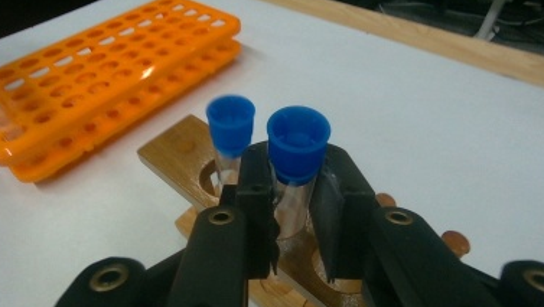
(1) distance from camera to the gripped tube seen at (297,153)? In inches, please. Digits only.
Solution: 2.6
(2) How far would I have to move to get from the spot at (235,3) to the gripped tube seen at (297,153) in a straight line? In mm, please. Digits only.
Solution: 451
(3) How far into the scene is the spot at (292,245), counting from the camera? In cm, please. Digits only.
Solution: 9.5
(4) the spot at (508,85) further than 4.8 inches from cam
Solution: yes
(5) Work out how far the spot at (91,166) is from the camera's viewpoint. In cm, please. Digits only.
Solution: 25.7
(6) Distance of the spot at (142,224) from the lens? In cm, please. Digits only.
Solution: 21.9
